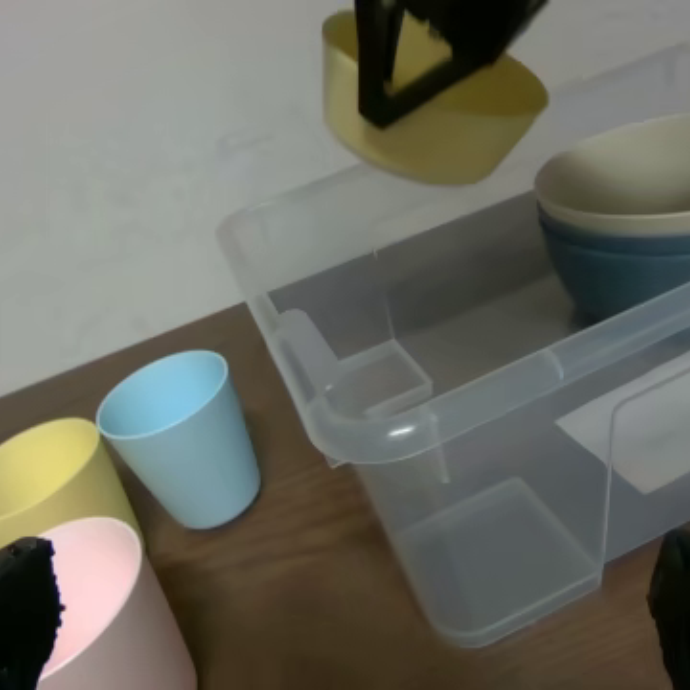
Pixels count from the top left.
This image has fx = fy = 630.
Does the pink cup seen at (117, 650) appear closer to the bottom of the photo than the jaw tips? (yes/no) Yes
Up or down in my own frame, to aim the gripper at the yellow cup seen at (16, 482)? Down
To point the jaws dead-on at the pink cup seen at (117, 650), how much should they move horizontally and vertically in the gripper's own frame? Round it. 3 inches to the left, 5 inches down
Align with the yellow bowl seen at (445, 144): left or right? Right
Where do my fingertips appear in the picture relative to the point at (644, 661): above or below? Above
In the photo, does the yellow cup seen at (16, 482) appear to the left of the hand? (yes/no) Yes
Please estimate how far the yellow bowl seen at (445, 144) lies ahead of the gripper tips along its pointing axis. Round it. 8 inches
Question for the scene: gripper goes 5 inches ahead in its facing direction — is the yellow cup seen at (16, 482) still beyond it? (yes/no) Yes
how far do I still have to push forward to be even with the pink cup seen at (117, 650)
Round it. 3 inches
